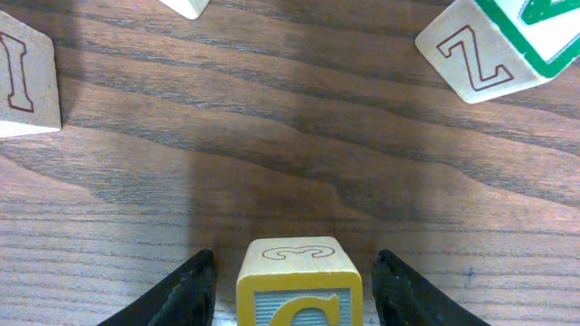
**Question:** how far is it the surface at (x=449, y=175) to the surface at (x=443, y=124)
Answer in mm. Answer in JSON.
**Answer:** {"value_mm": 17}

**Question:** Checking: how far is the surface at (x=443, y=124) from my camera right now? Answer in mm. Answer in JSON.
**Answer:** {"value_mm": 100}

**Question:** Estimate depth: the surface at (x=380, y=122). Answer in mm. Answer in JSON.
**Answer:** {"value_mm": 99}

**Question:** I'm checking: the surface at (x=410, y=299) further than 40 mm from the camera? Answer in JSON.
**Answer:** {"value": true}

**Question:** So is the surface at (x=555, y=115) further from the camera than 60 mm, would you say? Answer in JSON.
**Answer:** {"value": true}

